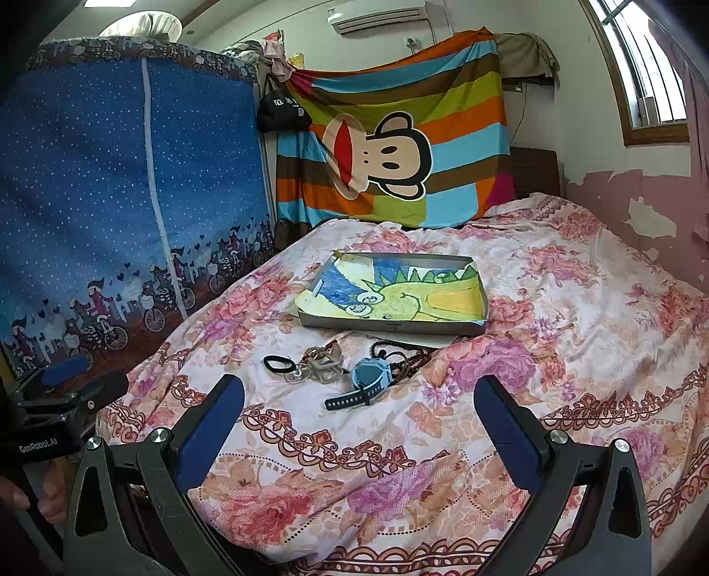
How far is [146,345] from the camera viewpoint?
0.804 m

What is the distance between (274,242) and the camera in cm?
162.2

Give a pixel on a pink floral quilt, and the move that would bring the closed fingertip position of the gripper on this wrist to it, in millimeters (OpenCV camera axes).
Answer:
(576,310), offset (426, -14, 270)

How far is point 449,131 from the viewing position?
141.1 centimetres

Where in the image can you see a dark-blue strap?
(366, 383)

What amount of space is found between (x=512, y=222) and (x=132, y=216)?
1712mm

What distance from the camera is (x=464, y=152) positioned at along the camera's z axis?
1369mm

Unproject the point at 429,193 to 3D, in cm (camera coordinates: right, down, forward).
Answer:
(42.2, -61.0, 145.3)

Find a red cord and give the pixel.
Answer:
(321, 366)

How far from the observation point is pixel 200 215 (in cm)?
101.6

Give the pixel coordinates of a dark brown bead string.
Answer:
(408,352)

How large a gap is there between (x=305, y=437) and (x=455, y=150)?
5.496ft

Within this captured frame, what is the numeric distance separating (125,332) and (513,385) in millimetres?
1123

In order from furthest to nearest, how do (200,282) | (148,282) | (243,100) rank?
(243,100) > (200,282) > (148,282)

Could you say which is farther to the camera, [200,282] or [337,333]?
[200,282]

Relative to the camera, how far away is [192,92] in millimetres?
808

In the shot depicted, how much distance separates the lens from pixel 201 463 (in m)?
0.065

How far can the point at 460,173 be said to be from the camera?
54.22 inches

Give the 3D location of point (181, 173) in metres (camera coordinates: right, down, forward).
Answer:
(-0.732, -0.528, 0.884)

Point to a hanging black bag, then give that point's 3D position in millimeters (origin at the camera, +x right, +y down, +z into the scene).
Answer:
[282,113], at (-432, -1081, 1279)

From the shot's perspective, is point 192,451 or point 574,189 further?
point 574,189

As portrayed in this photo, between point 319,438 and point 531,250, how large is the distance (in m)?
0.914
